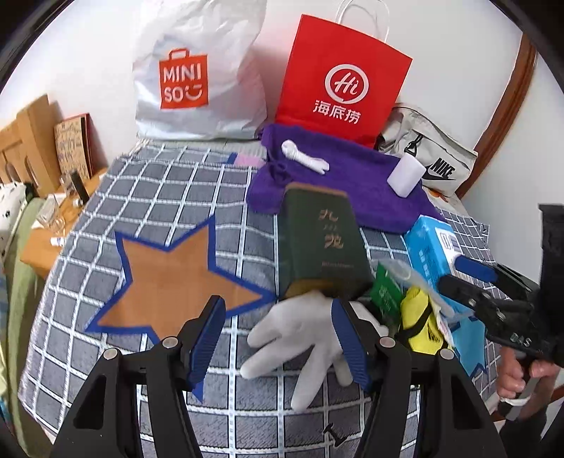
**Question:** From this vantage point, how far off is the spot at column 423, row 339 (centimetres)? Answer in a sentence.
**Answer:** Seen from the camera, the spot at column 423, row 339 lies at a depth of 15.5 centimetres.

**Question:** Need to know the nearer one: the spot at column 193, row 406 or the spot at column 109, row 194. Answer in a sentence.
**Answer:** Looking at the spot at column 193, row 406 and the spot at column 109, row 194, the camera sits closer to the spot at column 193, row 406.

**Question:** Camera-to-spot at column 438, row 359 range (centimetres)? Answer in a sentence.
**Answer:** The camera is separated from the spot at column 438, row 359 by 5.7 centimetres.

